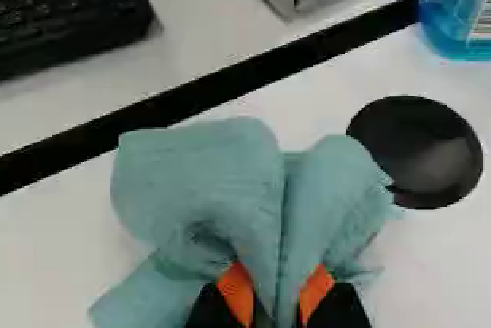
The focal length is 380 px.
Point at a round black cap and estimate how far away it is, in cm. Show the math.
Position in the image: (415, 137)
Edges: (386, 97), (457, 199)
Span in the image = √((457 − 386)² + (199 − 97)²) = 124 px
Physical span ≈ 8.6 cm
Distance from the camera = focal length × physical span / span in the image = 380 × 8.6 / 124 = 26.4 cm
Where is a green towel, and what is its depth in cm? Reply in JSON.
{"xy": [210, 193], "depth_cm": 14.6}
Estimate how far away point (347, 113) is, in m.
0.266
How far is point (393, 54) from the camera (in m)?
0.290
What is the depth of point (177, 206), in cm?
15.3
